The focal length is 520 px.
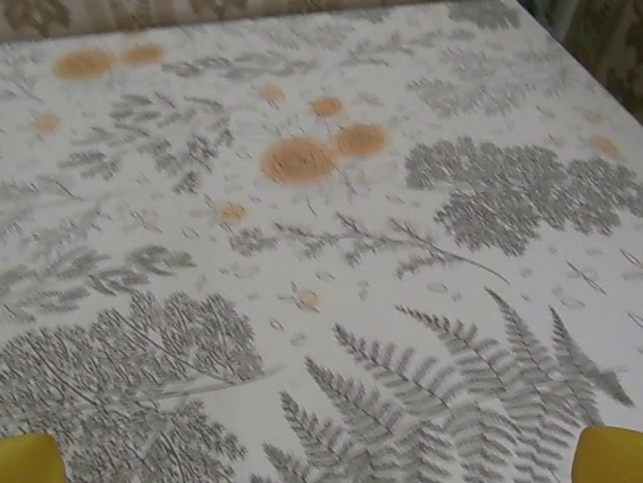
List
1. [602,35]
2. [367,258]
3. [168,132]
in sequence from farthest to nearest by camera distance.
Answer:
1. [602,35]
2. [168,132]
3. [367,258]

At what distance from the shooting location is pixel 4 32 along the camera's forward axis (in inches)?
15.78

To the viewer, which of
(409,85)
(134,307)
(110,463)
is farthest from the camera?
(409,85)

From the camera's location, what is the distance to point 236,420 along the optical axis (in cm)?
19.3

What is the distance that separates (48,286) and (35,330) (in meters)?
0.02

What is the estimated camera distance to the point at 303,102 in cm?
33.2

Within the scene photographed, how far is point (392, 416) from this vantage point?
0.642ft

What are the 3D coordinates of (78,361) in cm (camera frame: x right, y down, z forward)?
(-10.0, 4.9, 20.8)

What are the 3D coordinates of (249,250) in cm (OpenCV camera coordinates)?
(-3.5, 0.5, 24.9)

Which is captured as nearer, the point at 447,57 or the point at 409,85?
the point at 409,85

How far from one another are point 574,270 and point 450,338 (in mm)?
75

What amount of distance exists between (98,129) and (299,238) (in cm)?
15.1

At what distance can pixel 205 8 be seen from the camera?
423mm

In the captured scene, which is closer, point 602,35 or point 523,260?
point 523,260

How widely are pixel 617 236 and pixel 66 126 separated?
1.032 feet

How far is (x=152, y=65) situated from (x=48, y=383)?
23.6 centimetres

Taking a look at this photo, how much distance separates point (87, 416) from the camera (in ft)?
0.63

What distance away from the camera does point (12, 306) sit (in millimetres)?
225

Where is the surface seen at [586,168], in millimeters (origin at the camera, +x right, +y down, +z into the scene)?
(149, -41, 293)

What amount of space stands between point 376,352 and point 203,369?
0.07m

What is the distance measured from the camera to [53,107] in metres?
0.32

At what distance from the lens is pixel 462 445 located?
18.8cm
